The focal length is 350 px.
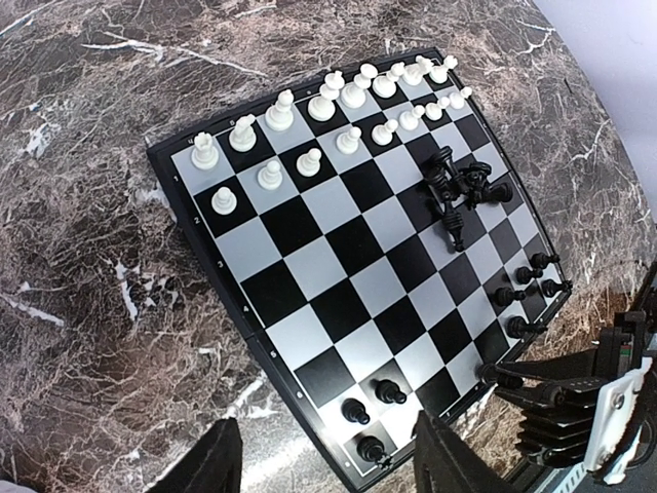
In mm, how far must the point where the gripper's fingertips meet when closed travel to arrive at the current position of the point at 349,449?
147

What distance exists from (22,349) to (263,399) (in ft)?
0.59

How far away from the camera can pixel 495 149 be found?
11.44 inches

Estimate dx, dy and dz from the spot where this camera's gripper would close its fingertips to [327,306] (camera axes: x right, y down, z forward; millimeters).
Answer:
(3, -16, 133)

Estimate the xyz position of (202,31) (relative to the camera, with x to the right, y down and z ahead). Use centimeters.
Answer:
(-10.0, -18.6, 25.3)

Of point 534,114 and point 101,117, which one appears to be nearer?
point 101,117

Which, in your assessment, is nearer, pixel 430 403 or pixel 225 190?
pixel 225 190

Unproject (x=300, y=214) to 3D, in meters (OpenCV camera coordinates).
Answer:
(-0.013, -0.022, 0.231)

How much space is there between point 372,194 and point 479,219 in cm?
9.9

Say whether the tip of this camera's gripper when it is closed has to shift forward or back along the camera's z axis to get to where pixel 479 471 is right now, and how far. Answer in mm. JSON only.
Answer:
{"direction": "back", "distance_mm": 34}

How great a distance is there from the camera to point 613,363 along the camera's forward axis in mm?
142

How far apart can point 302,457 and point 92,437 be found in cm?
14.9

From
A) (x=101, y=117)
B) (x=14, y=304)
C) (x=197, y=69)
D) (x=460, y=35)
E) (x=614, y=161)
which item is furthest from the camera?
(x=614, y=161)

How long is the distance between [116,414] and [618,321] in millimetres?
325

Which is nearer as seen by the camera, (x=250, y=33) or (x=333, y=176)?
(x=333, y=176)

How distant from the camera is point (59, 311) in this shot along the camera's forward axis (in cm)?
19.3

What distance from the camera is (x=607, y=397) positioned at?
0.11 meters

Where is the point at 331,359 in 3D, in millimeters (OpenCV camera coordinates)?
(7, 72, 220)

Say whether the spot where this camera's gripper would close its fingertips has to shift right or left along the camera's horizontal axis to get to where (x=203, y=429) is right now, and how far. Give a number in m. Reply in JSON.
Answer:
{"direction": "left", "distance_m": 0.080}

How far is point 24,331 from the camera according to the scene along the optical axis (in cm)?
18.2

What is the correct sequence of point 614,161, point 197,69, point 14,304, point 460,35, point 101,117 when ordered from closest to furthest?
point 14,304 → point 101,117 → point 197,69 → point 460,35 → point 614,161

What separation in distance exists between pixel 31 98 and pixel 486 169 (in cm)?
38.1

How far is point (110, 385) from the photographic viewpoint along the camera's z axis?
0.639 feet

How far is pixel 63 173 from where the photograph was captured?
207 mm

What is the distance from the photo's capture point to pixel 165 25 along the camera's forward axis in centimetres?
24.5

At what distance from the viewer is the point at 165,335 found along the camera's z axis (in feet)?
0.69

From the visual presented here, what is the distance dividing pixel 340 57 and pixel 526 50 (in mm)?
293
